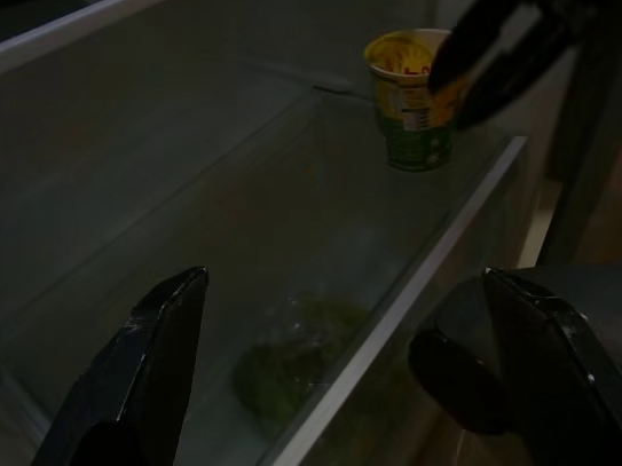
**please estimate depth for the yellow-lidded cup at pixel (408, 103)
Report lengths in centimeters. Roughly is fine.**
37 cm.

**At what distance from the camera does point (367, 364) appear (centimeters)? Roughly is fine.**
Looks like 28 cm.

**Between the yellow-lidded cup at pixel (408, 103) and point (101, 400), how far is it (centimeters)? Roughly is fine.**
Around 34 cm.

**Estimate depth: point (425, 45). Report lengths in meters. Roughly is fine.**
The depth is 0.40 m.

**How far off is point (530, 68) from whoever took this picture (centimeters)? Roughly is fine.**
Its depth is about 25 cm.

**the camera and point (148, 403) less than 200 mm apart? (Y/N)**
Y.

